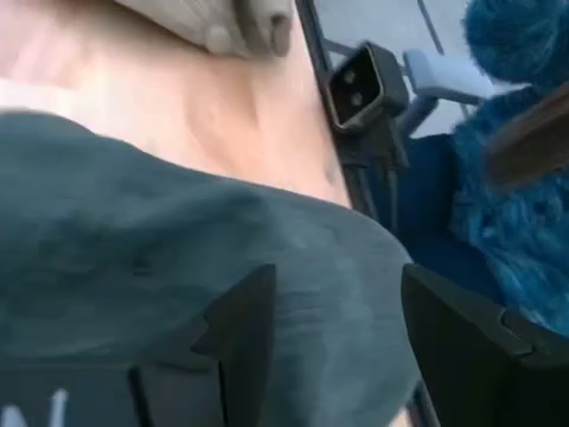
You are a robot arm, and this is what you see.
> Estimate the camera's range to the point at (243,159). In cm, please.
approx. 23.1 centimeters
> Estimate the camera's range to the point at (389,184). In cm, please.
approx. 25.4 centimeters
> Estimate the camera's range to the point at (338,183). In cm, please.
approx. 26.2 centimeters
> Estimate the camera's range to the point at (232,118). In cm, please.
approx. 23.8 centimeters
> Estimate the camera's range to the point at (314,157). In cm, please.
approx. 26.1 centimeters
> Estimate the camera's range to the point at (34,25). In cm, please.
approx. 19.8 centimeters
